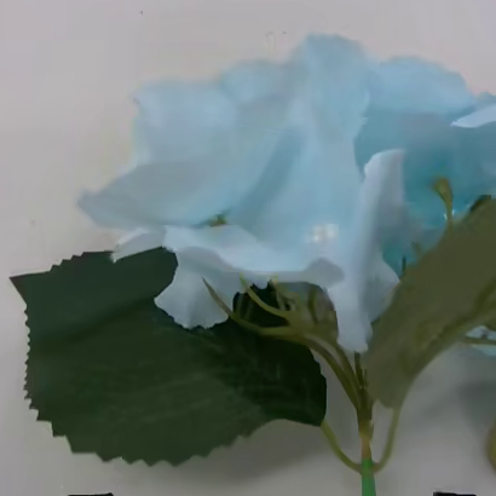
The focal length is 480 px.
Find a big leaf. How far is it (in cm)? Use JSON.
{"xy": [99, 357], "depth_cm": 15.2}
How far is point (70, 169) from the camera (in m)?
0.183
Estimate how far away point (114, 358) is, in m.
0.152
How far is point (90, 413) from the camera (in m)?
0.149
